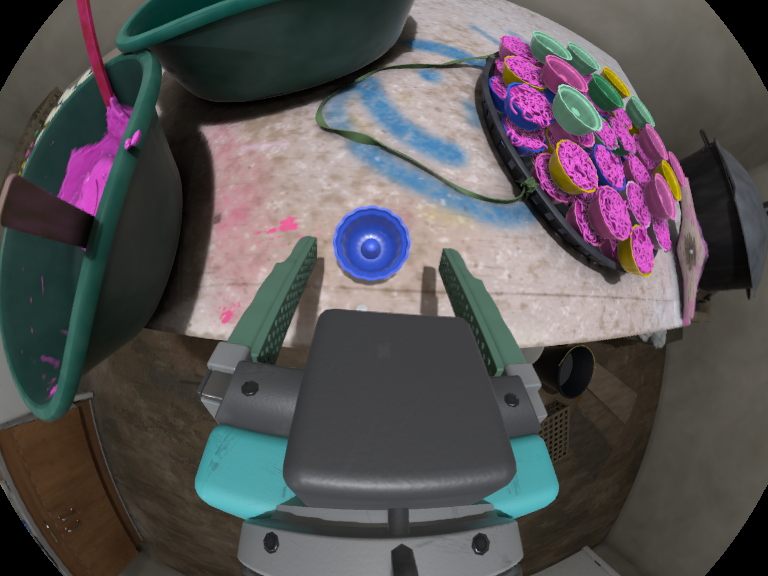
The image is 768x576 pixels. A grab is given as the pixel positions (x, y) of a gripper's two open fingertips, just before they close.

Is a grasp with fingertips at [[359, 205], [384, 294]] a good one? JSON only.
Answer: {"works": false, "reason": "blocked"}

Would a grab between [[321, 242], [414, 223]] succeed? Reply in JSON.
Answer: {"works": true}

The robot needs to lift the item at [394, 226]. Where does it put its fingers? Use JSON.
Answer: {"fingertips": [[323, 242], [418, 254]]}

